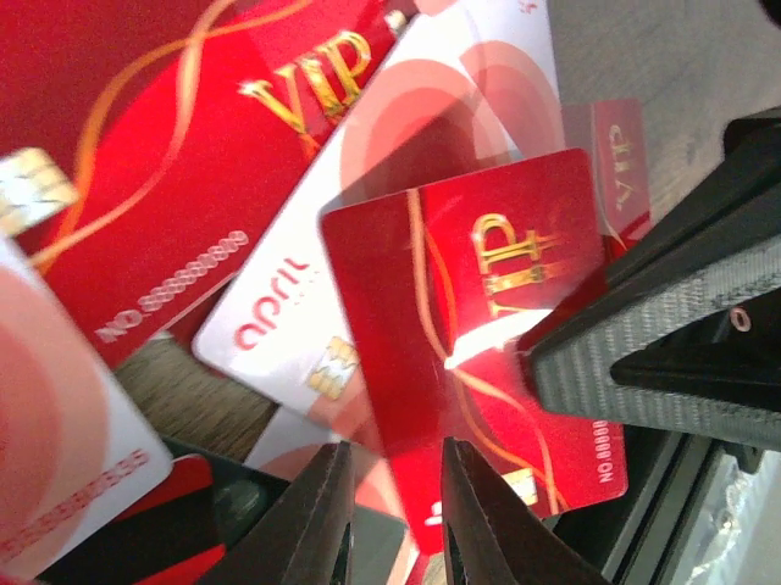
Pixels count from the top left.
The red VIP credit card located at (186, 115) is positioned to the gripper's left.
The red VIP credit card located at (186, 115) is at a depth of 7.7 centimeters.
